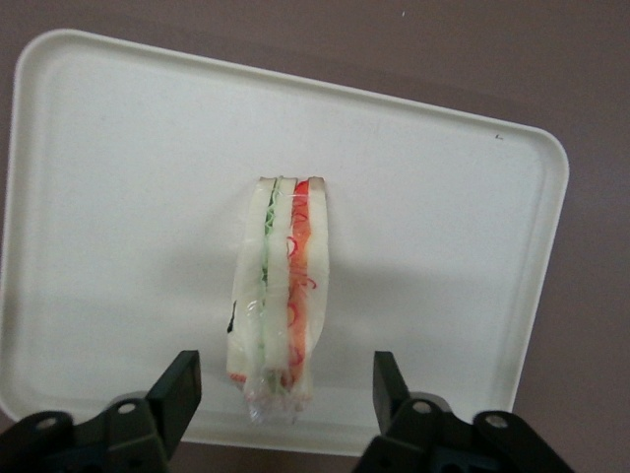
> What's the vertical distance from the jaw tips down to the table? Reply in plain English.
The drop is 11.7 centimetres.
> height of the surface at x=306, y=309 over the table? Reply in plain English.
It's 7.9 centimetres up.
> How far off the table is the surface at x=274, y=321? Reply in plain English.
It's 8.5 centimetres up.
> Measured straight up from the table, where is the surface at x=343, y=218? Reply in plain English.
Its height is 0.0 centimetres.
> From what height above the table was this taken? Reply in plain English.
The camera is at 27.2 centimetres.
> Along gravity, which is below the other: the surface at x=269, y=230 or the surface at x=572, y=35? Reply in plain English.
It's the surface at x=572, y=35.
